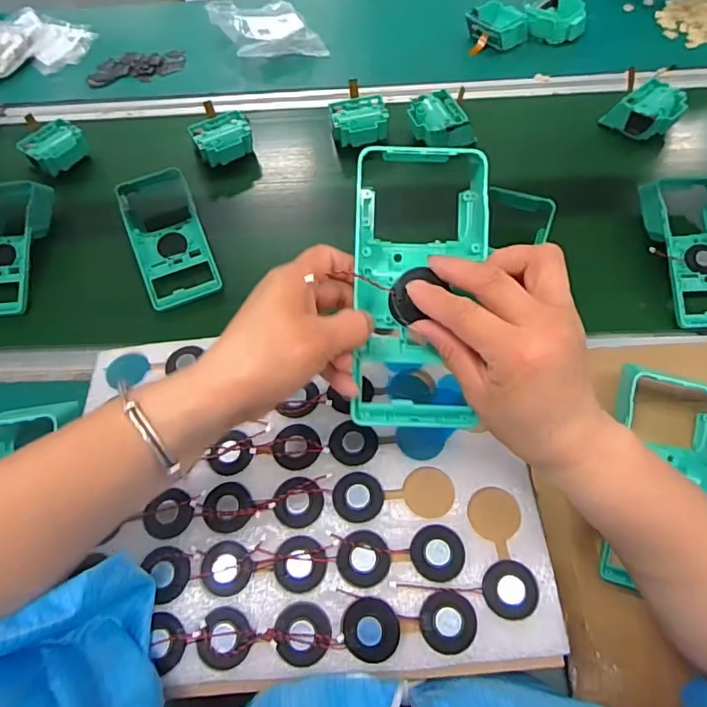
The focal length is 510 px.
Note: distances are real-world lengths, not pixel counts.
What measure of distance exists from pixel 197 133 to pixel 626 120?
22.54 inches

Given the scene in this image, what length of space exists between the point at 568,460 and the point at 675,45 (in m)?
0.845

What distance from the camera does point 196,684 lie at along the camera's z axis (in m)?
0.304

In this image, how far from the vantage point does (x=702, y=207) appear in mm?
601

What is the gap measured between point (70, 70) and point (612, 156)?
0.877 m

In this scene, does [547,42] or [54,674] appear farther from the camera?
[547,42]

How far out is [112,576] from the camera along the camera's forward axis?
0.289m

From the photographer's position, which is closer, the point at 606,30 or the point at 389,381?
the point at 389,381

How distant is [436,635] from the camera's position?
307 millimetres

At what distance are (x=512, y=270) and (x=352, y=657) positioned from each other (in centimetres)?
24.5

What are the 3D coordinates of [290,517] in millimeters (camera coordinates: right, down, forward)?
(-43, 111, 344)

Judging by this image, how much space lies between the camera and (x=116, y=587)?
294mm

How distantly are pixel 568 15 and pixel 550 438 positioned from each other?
2.665 ft

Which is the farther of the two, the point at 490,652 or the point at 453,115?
the point at 453,115

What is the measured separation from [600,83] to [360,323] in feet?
2.145

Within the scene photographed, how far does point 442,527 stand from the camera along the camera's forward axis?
33.7 cm

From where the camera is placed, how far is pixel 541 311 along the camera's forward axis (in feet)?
0.864

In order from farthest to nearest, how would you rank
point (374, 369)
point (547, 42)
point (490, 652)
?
1. point (547, 42)
2. point (374, 369)
3. point (490, 652)

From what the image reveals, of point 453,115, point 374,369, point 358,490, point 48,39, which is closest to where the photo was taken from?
point 358,490

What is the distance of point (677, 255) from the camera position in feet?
1.799

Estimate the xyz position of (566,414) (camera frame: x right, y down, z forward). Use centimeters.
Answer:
(11.1, 3.2, 26.6)

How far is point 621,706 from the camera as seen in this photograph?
1.185ft

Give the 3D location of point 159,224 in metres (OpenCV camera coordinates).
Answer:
(-0.258, -0.171, 0.677)
